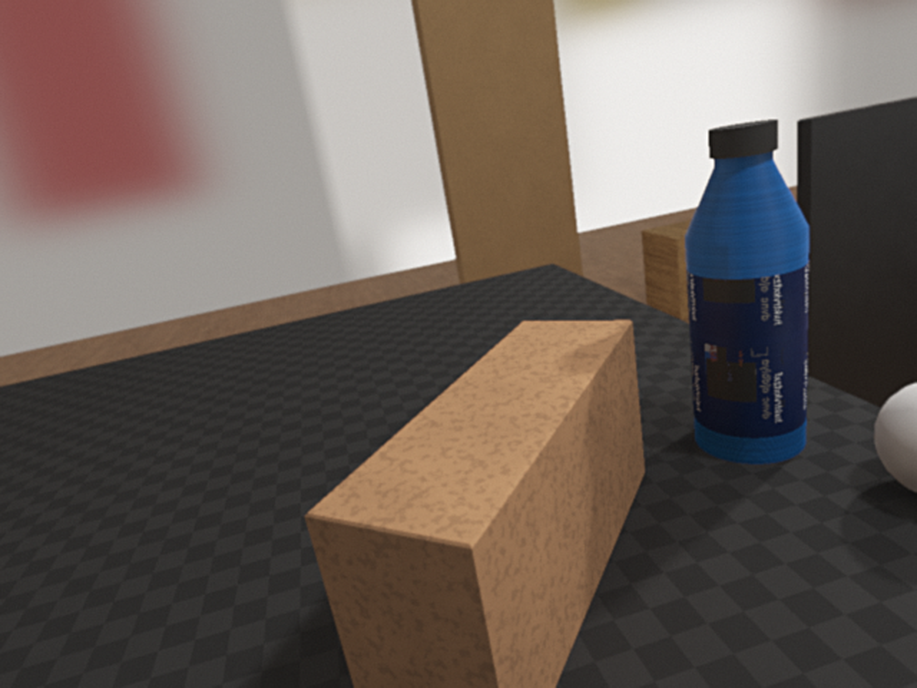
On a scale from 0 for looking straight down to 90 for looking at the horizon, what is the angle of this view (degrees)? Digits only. 71
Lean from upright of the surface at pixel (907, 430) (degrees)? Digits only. 27
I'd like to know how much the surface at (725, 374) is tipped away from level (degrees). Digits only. 90
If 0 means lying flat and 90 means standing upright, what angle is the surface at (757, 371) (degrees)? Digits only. 90
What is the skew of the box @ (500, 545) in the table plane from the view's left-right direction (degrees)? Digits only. 62
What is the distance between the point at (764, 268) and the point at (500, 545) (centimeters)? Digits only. 19.1
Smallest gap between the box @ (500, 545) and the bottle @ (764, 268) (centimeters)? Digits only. 3.8
